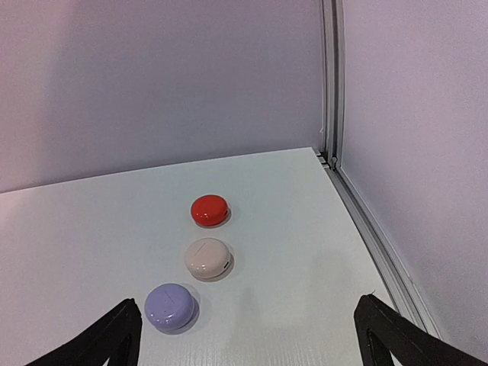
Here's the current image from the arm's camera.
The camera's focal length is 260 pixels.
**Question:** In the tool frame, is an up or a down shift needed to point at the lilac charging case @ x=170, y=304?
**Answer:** down

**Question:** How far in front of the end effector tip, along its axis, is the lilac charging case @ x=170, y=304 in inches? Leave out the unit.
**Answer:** 3.4

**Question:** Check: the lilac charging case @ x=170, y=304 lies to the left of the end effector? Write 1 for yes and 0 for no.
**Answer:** 1

